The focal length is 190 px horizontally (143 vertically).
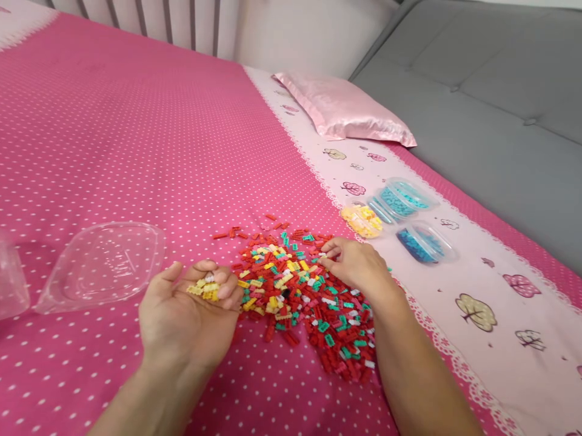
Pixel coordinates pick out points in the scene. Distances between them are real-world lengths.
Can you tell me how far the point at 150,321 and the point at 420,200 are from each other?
491 millimetres

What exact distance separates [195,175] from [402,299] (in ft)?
1.330

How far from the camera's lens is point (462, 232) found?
0.530m

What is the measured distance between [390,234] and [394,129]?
691mm

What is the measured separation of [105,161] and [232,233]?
0.271 m

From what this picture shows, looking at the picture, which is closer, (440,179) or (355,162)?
(355,162)

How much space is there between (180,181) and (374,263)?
35.6 cm

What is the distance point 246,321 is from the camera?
0.720 ft

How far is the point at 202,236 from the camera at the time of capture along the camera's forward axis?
275 millimetres

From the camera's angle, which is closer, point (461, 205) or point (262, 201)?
point (262, 201)

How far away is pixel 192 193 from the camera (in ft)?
1.078

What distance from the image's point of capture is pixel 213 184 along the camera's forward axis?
359 millimetres

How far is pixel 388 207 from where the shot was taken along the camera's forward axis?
1.460 feet

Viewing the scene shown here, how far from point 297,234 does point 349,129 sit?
67.4cm

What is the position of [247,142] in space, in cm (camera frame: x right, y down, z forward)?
(-11.6, -26.6, 51.3)

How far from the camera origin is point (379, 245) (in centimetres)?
41.7

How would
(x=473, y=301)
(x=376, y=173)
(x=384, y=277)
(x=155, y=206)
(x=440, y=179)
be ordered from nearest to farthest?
(x=384, y=277), (x=155, y=206), (x=473, y=301), (x=376, y=173), (x=440, y=179)

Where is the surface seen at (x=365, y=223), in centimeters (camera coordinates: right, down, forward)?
(15.0, 1.6, 38.5)

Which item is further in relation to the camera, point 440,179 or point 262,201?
point 440,179

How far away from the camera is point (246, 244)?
29.0 centimetres

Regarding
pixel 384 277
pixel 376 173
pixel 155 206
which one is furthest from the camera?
pixel 376 173

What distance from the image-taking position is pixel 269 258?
26.6 cm

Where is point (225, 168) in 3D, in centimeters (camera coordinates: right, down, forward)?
(-13.7, -13.6, 40.4)
